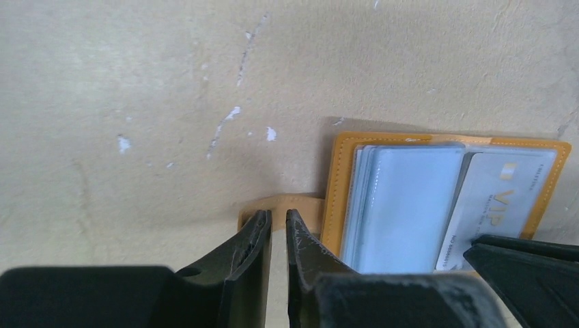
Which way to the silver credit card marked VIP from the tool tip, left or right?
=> right
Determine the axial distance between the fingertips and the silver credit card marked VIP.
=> 3.1 cm
